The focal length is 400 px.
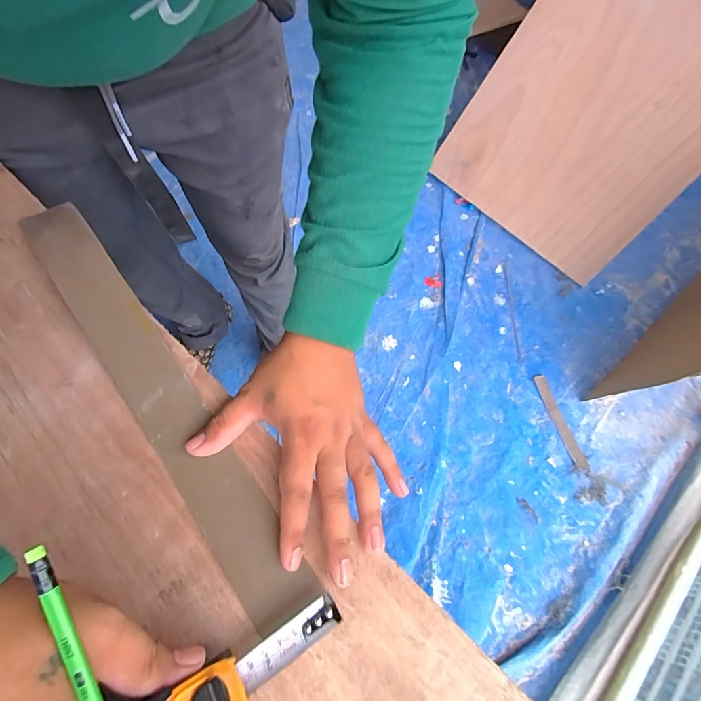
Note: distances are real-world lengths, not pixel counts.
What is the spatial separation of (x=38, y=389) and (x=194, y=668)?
0.245m

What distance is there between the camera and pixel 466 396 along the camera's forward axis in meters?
1.025

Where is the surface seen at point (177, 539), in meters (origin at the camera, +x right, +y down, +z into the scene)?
(-0.121, 0.132, 0.281)

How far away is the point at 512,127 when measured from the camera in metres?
1.243

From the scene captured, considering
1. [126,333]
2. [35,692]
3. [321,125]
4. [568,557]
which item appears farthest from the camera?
[568,557]

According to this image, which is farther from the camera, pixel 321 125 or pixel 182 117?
pixel 182 117

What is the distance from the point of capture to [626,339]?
115.6 centimetres

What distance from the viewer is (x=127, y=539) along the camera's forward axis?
279mm

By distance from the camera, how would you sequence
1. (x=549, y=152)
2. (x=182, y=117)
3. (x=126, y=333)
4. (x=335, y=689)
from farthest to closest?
1. (x=549, y=152)
2. (x=182, y=117)
3. (x=126, y=333)
4. (x=335, y=689)

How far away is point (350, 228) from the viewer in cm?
29.1

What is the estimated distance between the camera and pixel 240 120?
464 millimetres

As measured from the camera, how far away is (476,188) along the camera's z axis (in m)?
1.306

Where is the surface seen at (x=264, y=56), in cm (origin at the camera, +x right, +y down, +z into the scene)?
(-9.5, -32.4, 43.8)

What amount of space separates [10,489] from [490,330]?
3.483ft

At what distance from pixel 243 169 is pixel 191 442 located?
379mm

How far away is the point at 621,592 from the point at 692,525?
0.216 m

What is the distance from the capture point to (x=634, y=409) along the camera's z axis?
103.4 centimetres

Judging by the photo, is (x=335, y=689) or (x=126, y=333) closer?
(x=335, y=689)

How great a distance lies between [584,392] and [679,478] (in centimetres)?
25.8

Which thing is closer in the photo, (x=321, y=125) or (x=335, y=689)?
(x=335, y=689)

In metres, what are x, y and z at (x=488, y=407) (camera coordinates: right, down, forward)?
(0.342, 0.140, 1.021)

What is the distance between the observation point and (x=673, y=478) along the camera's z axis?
37.12 inches

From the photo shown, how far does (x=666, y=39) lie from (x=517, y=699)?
1.473m
